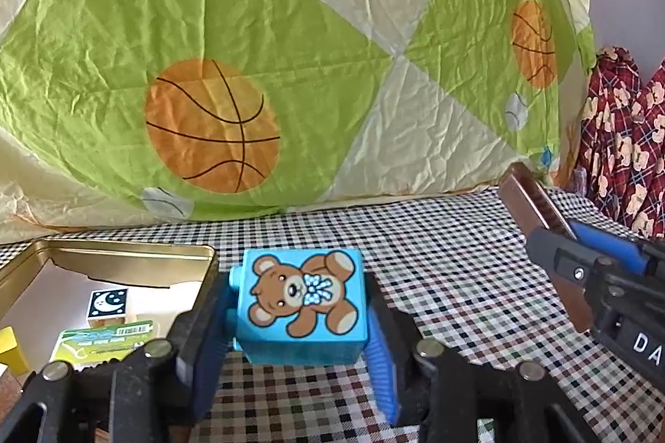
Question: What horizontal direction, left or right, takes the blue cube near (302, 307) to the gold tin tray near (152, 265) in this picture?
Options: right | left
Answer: left

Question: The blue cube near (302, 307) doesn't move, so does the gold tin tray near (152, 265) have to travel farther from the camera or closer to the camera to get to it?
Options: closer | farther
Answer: closer

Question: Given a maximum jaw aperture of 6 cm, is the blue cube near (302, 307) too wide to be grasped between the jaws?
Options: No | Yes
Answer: No

